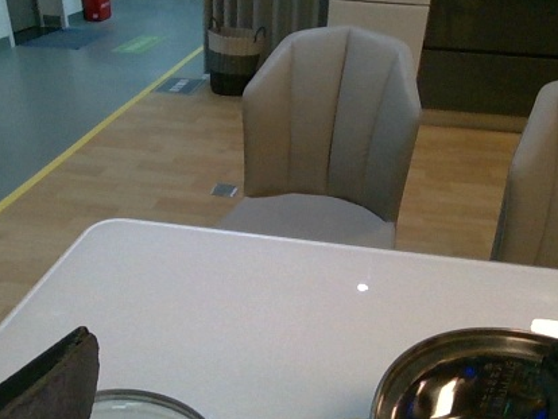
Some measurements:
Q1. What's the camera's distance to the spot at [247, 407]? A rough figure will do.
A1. Around 21in.

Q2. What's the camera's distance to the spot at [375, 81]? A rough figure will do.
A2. Around 57in.

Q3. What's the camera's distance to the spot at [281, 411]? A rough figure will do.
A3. Around 21in.

